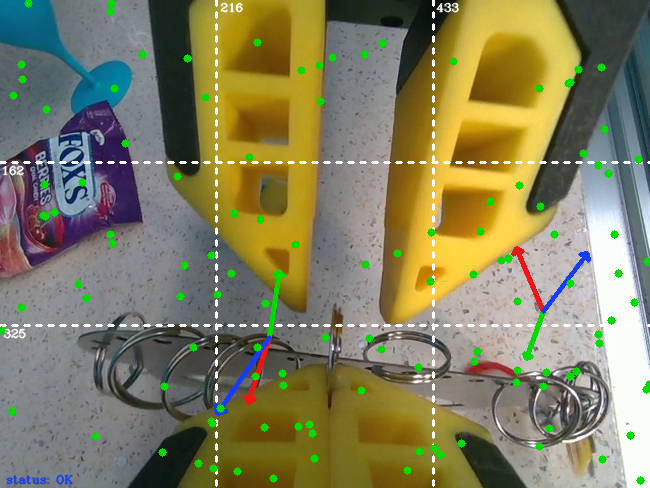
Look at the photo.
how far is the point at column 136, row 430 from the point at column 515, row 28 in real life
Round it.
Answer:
12 inches.
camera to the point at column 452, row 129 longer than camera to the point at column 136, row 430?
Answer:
No.
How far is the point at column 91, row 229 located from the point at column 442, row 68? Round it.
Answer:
13 inches.
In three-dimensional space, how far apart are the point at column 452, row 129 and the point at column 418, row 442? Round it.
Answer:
2 inches.
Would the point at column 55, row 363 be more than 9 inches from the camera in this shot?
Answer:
Yes.
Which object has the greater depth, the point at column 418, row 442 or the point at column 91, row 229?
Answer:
The point at column 91, row 229.
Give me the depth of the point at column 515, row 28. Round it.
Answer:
2 inches.
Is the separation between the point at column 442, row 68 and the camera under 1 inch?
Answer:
No.
